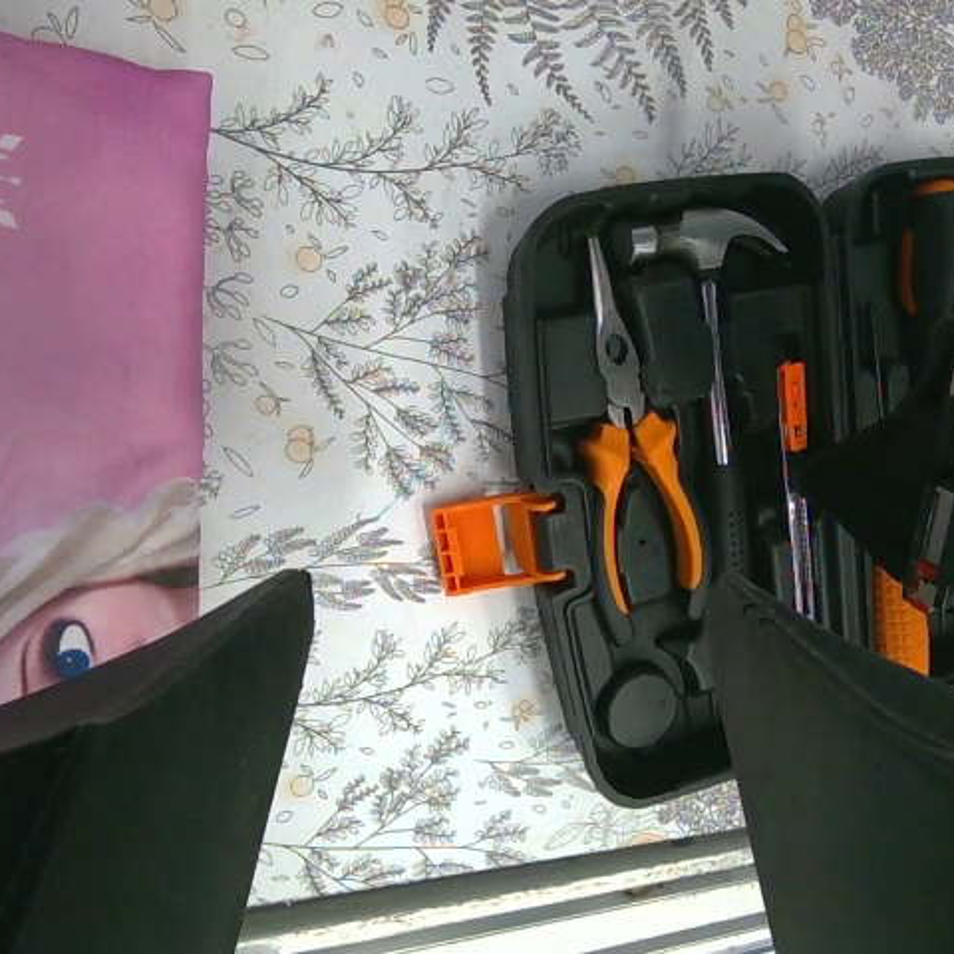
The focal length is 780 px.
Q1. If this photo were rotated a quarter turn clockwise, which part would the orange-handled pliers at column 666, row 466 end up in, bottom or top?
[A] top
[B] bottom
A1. B

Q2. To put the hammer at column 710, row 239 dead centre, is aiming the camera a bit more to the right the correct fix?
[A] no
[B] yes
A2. B

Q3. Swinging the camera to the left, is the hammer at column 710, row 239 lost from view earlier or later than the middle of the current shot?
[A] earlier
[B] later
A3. A

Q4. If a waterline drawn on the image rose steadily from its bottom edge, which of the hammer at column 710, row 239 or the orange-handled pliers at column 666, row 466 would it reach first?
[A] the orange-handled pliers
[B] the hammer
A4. A

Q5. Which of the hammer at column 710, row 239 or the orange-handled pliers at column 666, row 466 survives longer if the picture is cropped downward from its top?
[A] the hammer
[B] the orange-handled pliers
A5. B

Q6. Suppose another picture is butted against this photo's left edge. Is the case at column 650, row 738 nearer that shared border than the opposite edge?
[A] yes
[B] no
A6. B

